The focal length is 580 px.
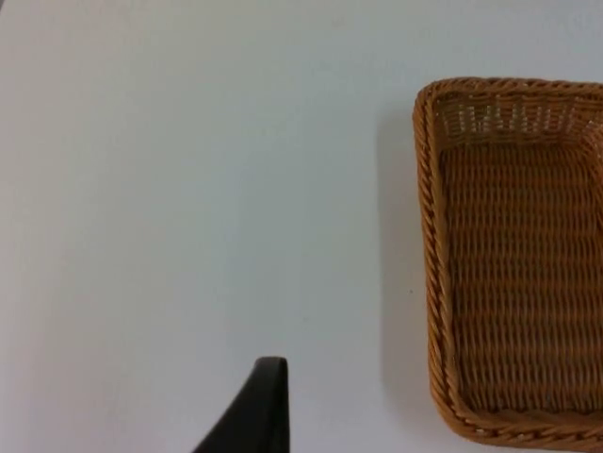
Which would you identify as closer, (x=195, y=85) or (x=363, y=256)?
(x=363, y=256)

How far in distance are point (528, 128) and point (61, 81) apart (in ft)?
1.442

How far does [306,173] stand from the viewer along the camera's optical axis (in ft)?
1.699

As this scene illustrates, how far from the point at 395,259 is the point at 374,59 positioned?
225 millimetres

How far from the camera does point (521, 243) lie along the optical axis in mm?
473

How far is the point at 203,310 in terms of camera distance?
454mm

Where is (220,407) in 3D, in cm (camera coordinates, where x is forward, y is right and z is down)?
(41.9, -6.1, 12.3)

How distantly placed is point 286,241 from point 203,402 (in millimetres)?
145

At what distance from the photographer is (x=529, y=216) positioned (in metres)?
0.485

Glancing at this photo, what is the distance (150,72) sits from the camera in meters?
0.574

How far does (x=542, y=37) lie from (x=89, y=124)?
1.512ft

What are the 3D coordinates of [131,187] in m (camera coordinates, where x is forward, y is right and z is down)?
(0.508, -0.152, -0.044)

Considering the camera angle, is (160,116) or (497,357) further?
(160,116)

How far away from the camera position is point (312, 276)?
1.537 ft

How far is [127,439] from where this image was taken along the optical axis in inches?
16.06

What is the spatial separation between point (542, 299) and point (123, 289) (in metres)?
0.328

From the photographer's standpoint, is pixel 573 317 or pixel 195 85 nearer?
pixel 573 317

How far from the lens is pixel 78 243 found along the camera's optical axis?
1.576ft

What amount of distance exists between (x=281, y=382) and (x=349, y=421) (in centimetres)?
29.9

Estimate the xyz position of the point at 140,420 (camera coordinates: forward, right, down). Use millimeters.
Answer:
(414, -117, 130)

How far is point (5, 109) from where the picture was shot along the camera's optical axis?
54.9 cm
